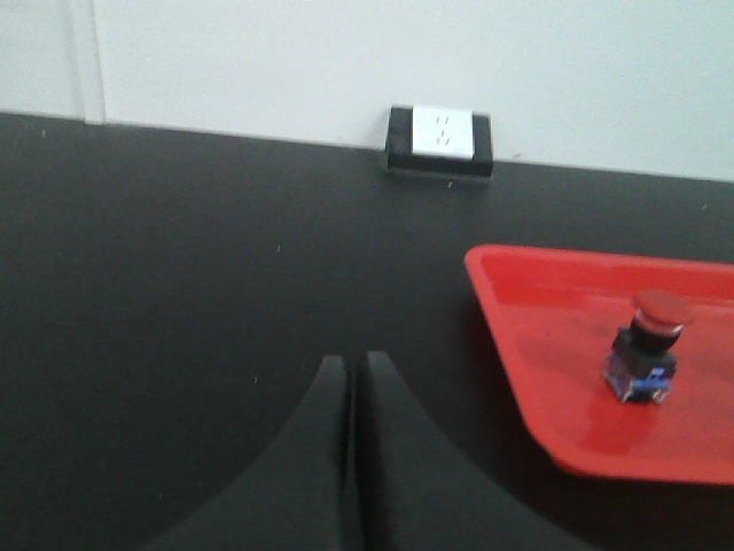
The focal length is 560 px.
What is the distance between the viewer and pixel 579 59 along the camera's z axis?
2.643ft

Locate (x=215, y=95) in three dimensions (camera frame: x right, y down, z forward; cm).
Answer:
(-20.6, -22.6, 83.2)

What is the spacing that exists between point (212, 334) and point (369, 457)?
35.0cm

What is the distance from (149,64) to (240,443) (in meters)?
0.65

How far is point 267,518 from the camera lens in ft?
0.21

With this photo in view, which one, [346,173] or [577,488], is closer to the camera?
[577,488]

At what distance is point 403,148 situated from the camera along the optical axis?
781 mm

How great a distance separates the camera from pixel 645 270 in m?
0.53

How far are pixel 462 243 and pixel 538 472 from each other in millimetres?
296

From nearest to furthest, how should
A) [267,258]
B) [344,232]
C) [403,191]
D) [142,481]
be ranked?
[142,481], [267,258], [344,232], [403,191]

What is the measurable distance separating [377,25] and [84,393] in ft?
2.02

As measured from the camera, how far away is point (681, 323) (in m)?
0.37

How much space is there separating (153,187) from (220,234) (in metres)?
0.14

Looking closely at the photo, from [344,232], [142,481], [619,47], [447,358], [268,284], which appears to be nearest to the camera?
[142,481]

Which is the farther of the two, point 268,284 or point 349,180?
point 349,180

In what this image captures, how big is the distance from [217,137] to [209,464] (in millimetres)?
599

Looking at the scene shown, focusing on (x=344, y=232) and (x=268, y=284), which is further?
(x=344, y=232)

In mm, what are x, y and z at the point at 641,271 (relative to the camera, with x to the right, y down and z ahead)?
(266, 19, 534)

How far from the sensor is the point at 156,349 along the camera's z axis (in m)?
0.41

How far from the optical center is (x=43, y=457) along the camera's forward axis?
0.32 meters

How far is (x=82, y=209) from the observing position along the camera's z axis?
1.937ft

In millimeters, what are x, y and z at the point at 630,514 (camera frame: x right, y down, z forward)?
(154, 148, 322)

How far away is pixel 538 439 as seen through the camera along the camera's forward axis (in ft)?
1.05
